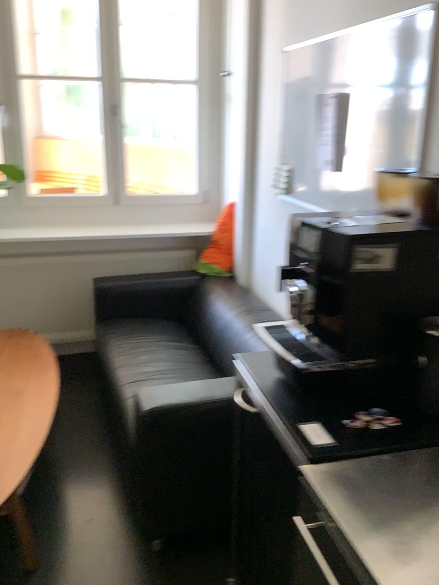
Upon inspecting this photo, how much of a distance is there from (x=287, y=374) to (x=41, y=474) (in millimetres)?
1598

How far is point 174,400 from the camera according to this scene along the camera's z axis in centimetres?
198

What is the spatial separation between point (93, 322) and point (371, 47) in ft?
7.53

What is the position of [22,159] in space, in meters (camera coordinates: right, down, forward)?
(-1.24, -0.84, 3.54)

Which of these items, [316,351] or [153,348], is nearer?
[316,351]

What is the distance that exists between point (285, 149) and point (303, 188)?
30 centimetres

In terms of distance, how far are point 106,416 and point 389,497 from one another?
7.52 ft

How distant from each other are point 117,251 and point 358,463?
9.35 ft

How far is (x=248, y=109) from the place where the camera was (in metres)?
3.36

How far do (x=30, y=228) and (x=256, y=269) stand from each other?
151 centimetres

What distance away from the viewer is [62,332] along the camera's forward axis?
12.4ft

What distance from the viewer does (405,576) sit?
2.94 feet

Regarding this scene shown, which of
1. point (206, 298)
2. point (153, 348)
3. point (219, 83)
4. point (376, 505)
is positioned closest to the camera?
point (376, 505)

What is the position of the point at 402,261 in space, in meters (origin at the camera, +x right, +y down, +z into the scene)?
(0.44, -0.07, 1.35)

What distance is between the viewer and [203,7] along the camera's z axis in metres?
3.60

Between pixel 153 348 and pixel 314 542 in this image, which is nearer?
pixel 314 542

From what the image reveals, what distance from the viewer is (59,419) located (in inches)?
122

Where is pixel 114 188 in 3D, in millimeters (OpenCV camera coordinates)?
(-701, -696, 3755)

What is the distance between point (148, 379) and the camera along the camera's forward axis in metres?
2.54

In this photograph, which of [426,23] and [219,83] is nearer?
[426,23]

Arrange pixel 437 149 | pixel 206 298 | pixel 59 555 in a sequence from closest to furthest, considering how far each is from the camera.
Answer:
pixel 437 149 < pixel 59 555 < pixel 206 298

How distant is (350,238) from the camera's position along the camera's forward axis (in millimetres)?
1337

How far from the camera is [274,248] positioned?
3.13m
